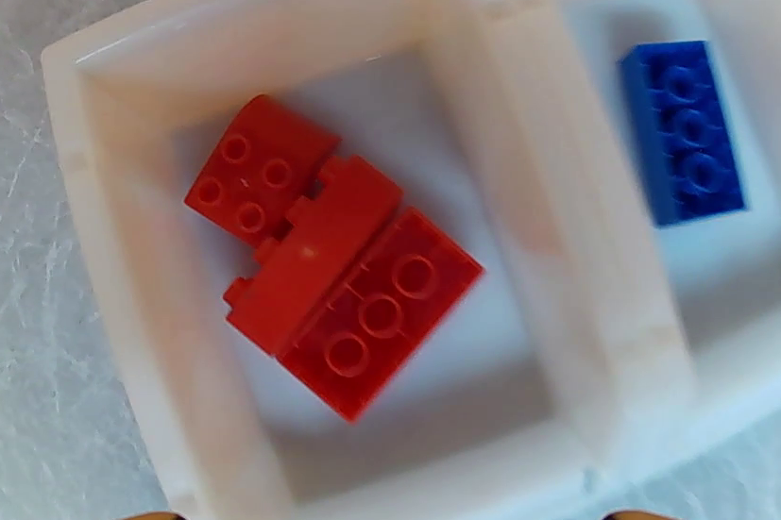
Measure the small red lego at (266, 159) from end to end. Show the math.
True size ≈ 4.4 cm
Edge pixels: (223, 229), (296, 114)
Size in pixels = √((296 − 223)² + (229 − 114)²) = 136 px
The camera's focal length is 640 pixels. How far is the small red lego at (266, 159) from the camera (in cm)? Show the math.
Distance = focal length × true size / size in pixels = 640 × 4.4 / 136 = 20.7 cm
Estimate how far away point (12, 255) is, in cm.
22.2
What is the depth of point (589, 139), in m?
0.15
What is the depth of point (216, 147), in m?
0.20
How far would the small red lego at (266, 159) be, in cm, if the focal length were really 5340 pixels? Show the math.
Distance = focal length × true size / size in pixels = 5340 × 4.4 / 136 = 172.8 cm
